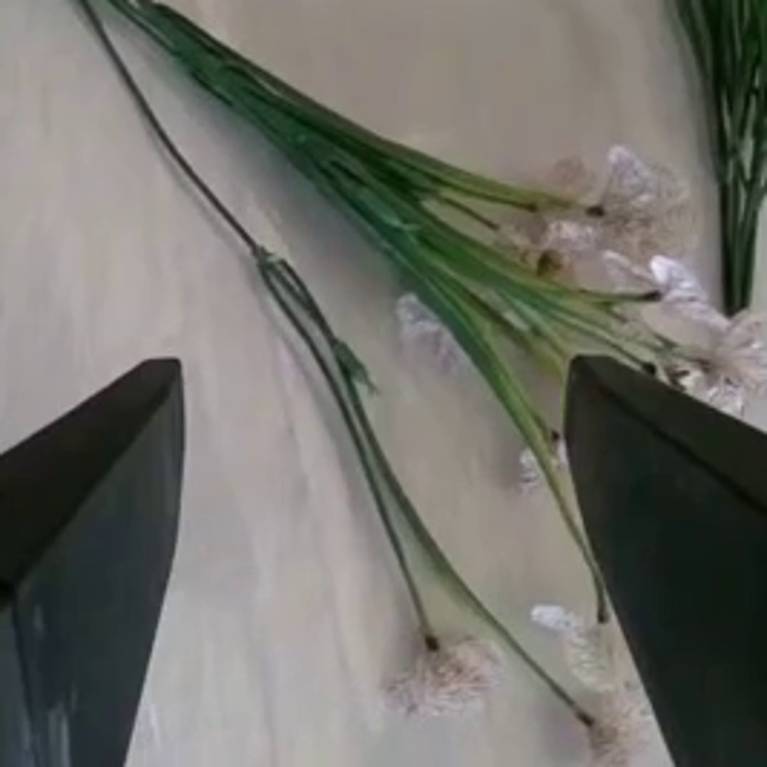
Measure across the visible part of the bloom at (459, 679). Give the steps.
Actual span ≈ 2.9 cm
Opposite edges: (394, 679), (498, 679)
Apparent span = 498 - 394 = 104 px
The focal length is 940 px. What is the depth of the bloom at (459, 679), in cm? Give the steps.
Distance from the camera = focal length · actual span / apparent span = 940 · 2.9 / 104 = 26.2 cm
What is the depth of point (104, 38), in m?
0.275
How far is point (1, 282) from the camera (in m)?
0.252
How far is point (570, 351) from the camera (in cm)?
26.2
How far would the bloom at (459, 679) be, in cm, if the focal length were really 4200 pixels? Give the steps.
Distance from the camera = focal length · actual span / apparent span = 4200 · 2.9 / 104 = 117.1 cm
